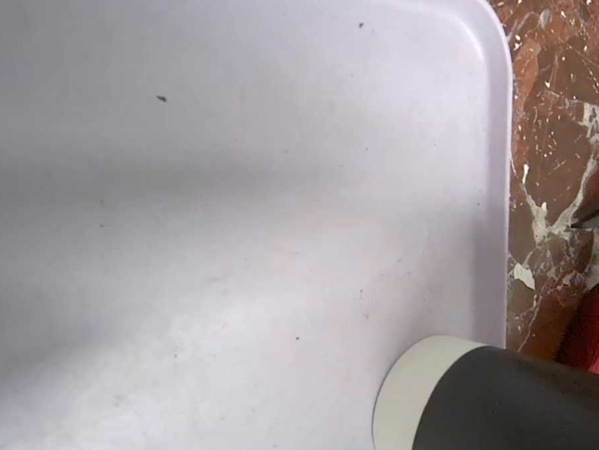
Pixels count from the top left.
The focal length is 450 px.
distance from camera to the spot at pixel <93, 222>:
14.5 cm
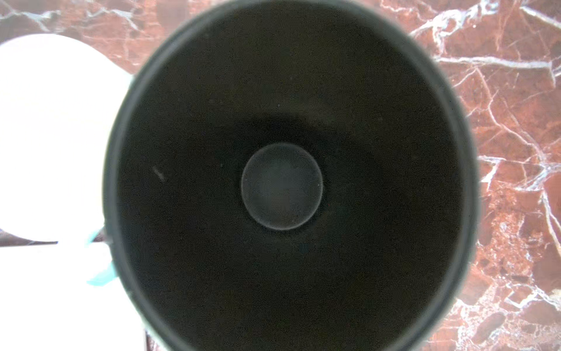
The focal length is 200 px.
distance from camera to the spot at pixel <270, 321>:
6.8 cm
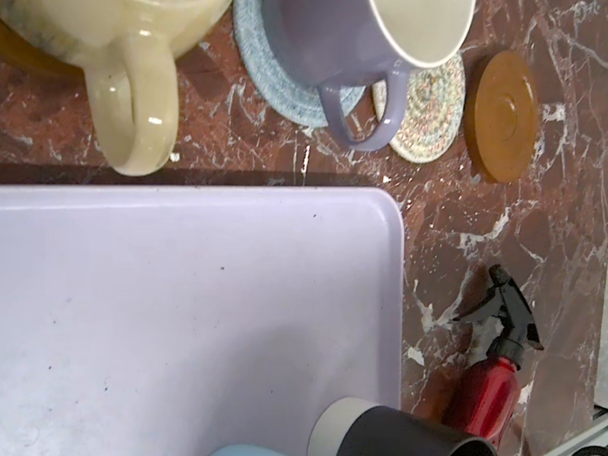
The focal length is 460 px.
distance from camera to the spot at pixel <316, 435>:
31.7 cm
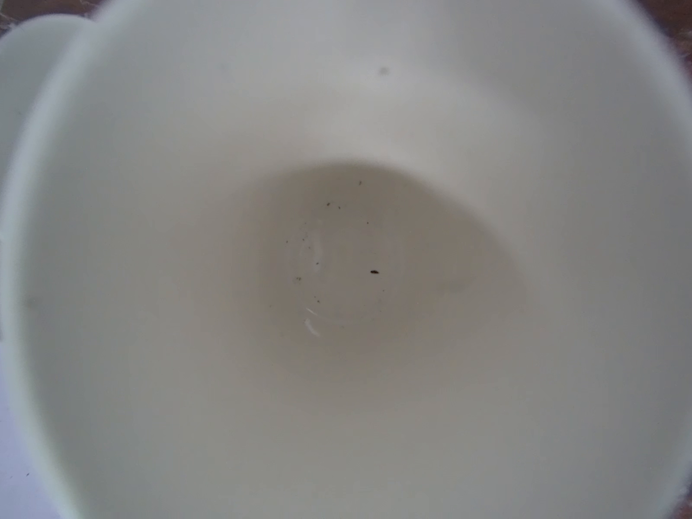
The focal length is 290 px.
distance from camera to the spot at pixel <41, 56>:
11.5 cm
